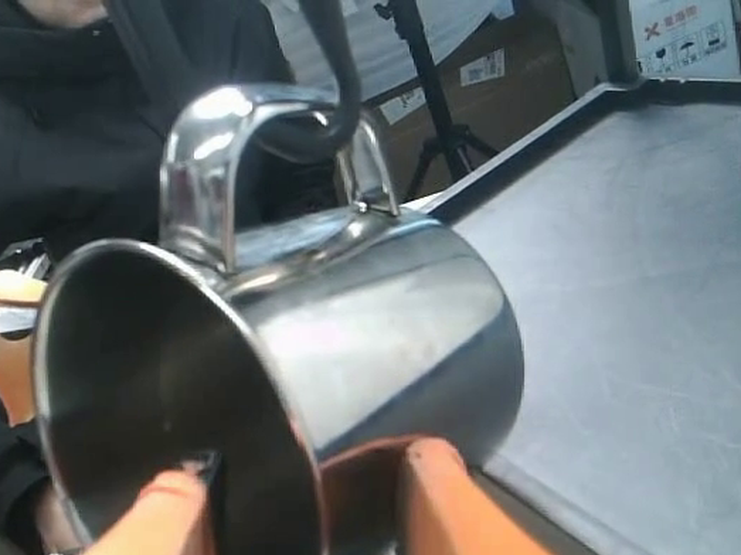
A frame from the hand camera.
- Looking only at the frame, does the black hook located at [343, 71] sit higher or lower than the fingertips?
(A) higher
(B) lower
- (A) higher
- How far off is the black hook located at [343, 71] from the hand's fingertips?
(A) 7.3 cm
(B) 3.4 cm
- (A) 7.3 cm
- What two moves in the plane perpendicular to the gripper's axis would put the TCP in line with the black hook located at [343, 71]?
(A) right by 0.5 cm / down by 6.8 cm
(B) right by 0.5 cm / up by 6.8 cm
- (B) right by 0.5 cm / up by 6.8 cm
